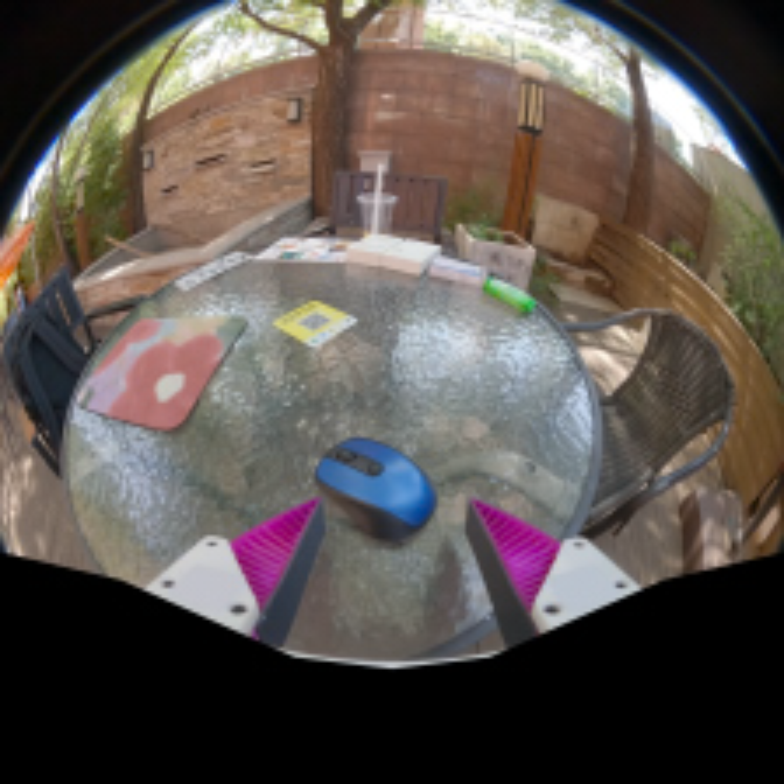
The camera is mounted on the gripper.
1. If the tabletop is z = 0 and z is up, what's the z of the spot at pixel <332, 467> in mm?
about 23 mm
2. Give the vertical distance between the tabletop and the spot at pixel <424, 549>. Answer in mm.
about 0 mm
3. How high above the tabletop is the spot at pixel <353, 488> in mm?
about 27 mm
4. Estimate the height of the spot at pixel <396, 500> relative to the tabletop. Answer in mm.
about 30 mm
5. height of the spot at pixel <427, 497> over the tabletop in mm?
about 26 mm
